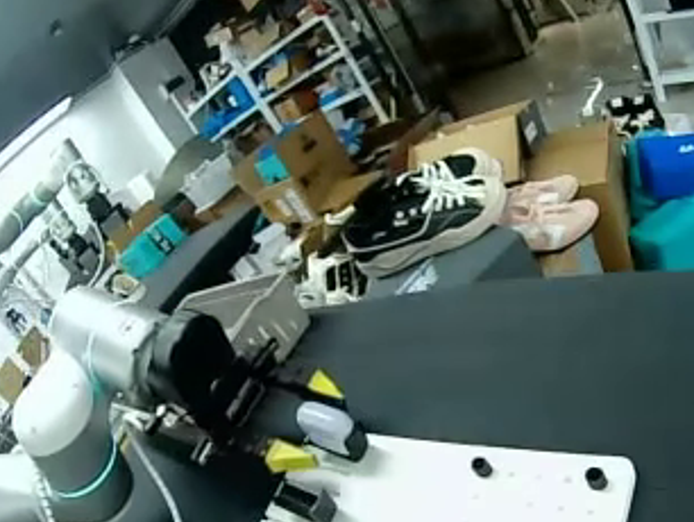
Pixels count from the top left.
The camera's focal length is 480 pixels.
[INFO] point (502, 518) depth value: 249mm
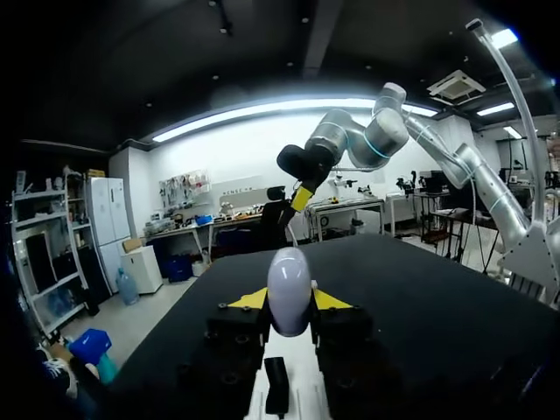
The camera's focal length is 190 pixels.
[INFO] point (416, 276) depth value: 329mm
